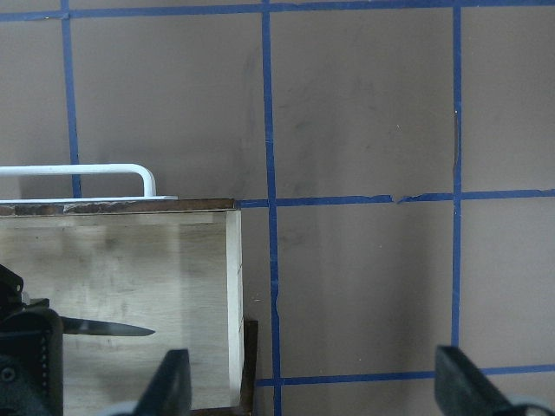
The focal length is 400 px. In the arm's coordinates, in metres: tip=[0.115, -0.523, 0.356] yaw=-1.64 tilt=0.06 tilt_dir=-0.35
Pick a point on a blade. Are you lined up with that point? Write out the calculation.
Blade: at (80, 327)
Spot straight below the gripper: (285, 242)
Gap right in the image ≈ -0.204 m
Gap up in the image ≈ -0.064 m
Image right, in the arm's axes = (cos(yaw), sin(yaw)) = (cos(-1.64), sin(-1.64)) = (-0.069, -0.998)
Image up, in the arm's axes = (-sin(yaw), cos(yaw)) = (0.998, -0.069)
Move = gap right × image right + gap up × image up = -0.204 × (-0.069, -0.998) + (-0.064) × (0.998, -0.069) = (-0.050, 0.208) m
Goal = tip + move = (0.115, -0.523) + (-0.050, 0.208) = (0.065, -0.315) m
Length of the move = √((-0.050)² + 0.208²) = 0.214 m
Lined up (within 0.02 m)? 0.214 ≥ 0.02, so no
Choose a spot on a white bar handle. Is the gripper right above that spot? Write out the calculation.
White bar handle: at (113, 168)
Spot straight below the gripper: (285, 242)
Gap right in the image ≈ -0.158 m
Gap up in the image ≈ 0.088 m
Image right, in the arm's axes = (cos(yaw), sin(yaw)) = (cos(-1.64), sin(-1.64)) = (-0.069, -0.998)
Image up, in the arm's axes = (-sin(yaw), cos(yaw)) = (0.998, -0.069)
Move = gap right × image right + gap up × image up = -0.158 × (-0.069, -0.998) + 0.088 × (0.998, -0.069) = (0.099, 0.152) m
Goal = tip + move = (0.115, -0.523) + (0.099, 0.152) = (0.214, -0.371) m
Length of the move = √(0.099² + 0.152²) = 0.181 m
Lined up (within 0.02 m)? 0.181 ≥ 0.02, so no
